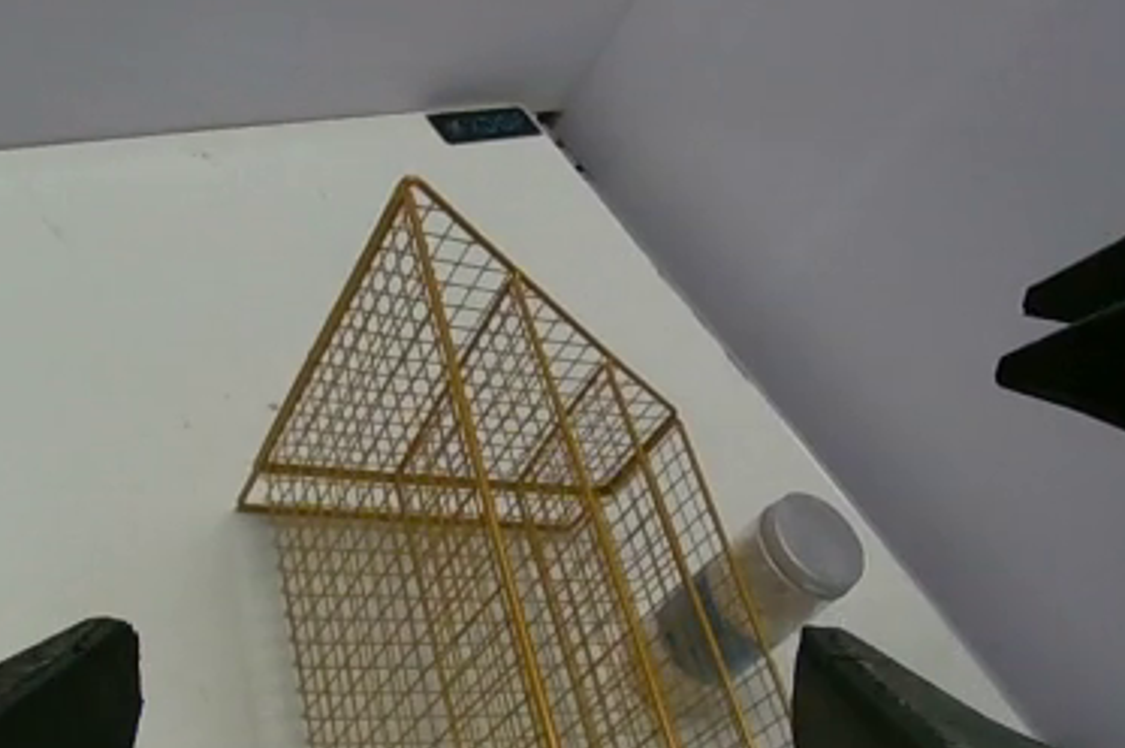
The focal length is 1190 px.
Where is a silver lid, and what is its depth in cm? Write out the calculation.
Position in the image: (809, 544)
Endpoints: (771, 504), (852, 585)
Apparent size = √((852 - 771)² + (585 - 504)²) = 115 px
Physical size ≈ 5.7 cm
Distance = focal length · physical size / apparent size = 1190 · 5.7 / 115 = 59.0 cm
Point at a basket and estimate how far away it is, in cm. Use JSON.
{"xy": [481, 493], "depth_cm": 41.4}
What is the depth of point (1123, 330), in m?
0.42
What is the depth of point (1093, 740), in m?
0.83
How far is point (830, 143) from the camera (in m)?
0.88
